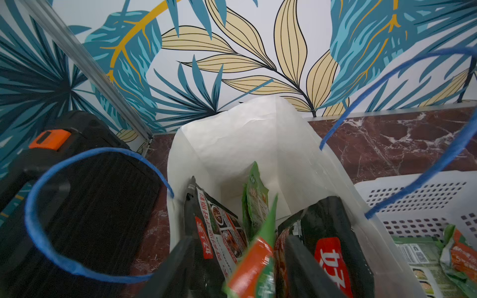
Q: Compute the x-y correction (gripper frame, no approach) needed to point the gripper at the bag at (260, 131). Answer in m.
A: right: 0.041 meters and down: 0.024 meters
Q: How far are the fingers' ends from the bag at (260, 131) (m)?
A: roughly 0.226 meters
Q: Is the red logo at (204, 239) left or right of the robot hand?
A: left
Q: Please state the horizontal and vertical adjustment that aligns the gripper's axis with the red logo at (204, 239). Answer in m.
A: left: 0.041 meters and down: 0.097 meters
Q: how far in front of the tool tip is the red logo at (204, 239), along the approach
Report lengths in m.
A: roughly 0.072 meters
